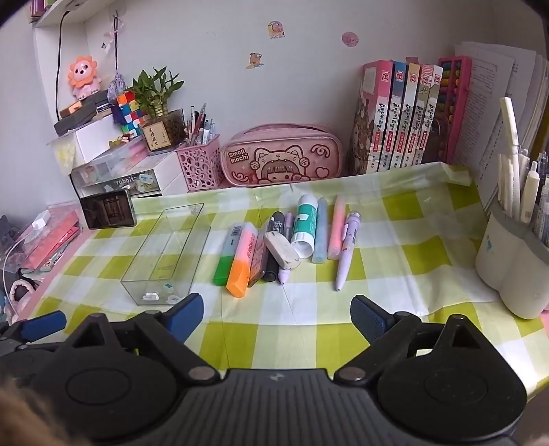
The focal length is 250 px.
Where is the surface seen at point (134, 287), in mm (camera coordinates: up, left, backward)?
(-55, 160, -254)

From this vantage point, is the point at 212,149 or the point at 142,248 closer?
the point at 142,248

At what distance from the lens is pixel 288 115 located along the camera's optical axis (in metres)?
0.46

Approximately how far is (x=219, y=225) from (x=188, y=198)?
8.8cm

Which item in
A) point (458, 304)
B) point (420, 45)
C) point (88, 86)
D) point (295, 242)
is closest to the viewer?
point (458, 304)

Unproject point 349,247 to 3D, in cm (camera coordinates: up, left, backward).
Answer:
(-1.0, -8.4, -28.8)

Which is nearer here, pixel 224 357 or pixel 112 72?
pixel 224 357

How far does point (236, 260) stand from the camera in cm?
29.1

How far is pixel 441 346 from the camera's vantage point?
0.06 metres

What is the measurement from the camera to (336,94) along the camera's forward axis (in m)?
0.43

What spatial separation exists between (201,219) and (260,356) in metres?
0.22

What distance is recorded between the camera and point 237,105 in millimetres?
460

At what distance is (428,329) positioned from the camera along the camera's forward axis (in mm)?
75

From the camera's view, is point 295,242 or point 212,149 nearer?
point 295,242

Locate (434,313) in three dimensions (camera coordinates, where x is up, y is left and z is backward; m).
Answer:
(-0.072, -0.152, -0.205)

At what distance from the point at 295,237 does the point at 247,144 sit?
0.21 m

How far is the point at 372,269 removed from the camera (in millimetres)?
272

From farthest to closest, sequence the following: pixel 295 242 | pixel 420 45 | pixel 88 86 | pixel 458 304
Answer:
pixel 88 86, pixel 420 45, pixel 295 242, pixel 458 304

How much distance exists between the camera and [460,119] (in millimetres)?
310

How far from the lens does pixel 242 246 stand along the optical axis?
308mm

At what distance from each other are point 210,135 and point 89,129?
24.9 centimetres

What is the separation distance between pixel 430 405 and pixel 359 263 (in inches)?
9.92

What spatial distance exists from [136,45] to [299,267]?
55.7 centimetres
